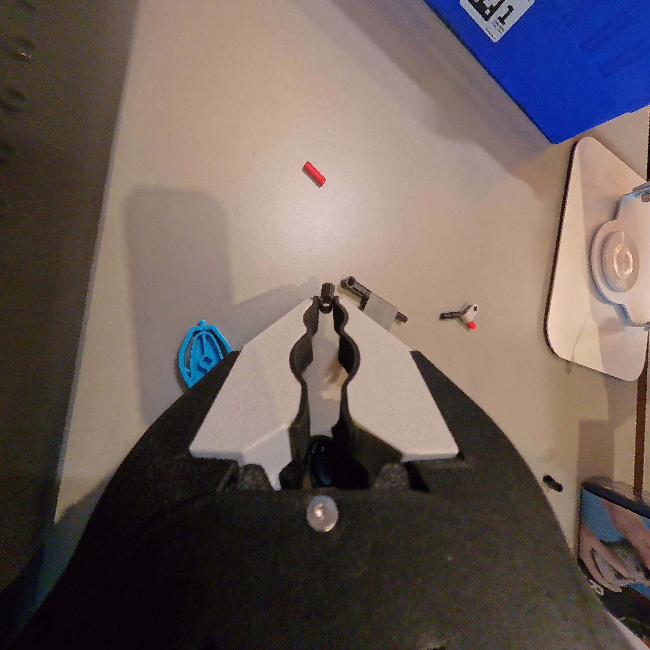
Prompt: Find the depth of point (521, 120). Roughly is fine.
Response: 24 centimeters.

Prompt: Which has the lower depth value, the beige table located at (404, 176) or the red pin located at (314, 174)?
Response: The red pin.

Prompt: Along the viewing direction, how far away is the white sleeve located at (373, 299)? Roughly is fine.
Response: 18 centimeters.

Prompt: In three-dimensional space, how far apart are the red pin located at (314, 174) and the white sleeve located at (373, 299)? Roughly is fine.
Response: 9 centimeters.

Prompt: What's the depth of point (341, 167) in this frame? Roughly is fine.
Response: 18 centimeters.

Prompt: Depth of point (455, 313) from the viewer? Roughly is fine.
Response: 21 centimeters.

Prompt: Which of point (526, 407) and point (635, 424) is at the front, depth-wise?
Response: Point (526, 407).

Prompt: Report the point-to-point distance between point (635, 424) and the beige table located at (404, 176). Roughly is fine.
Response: 37 centimeters.

